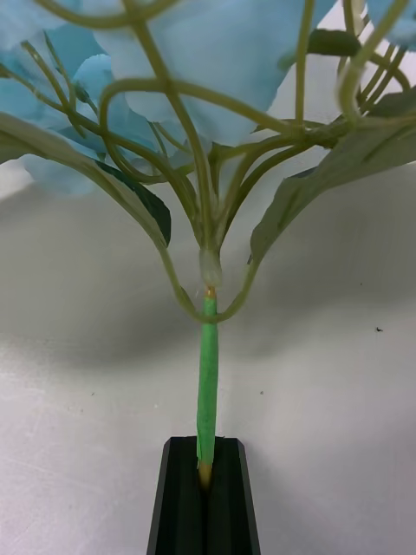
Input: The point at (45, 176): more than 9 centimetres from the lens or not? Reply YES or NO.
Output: YES
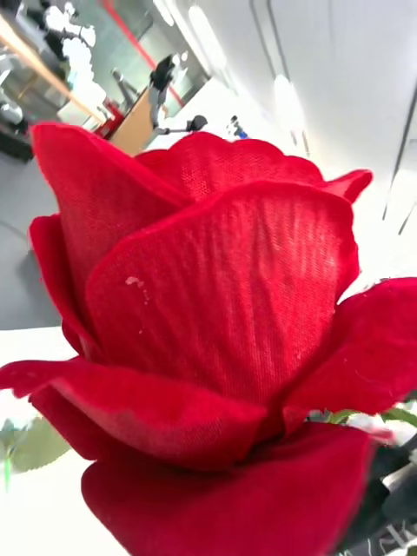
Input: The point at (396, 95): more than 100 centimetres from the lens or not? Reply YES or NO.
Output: YES
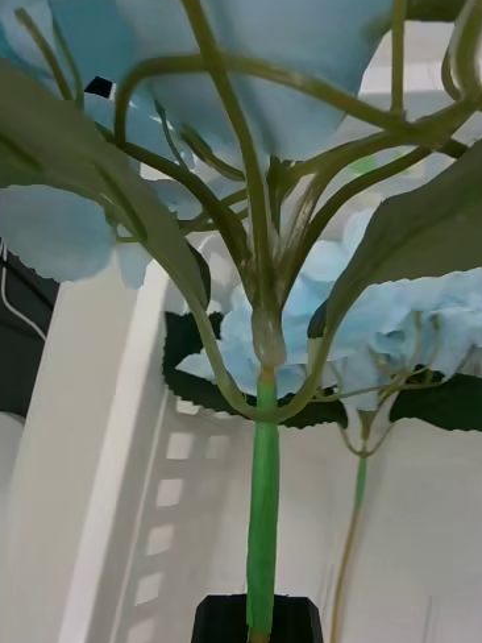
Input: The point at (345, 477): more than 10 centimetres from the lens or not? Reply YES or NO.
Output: YES
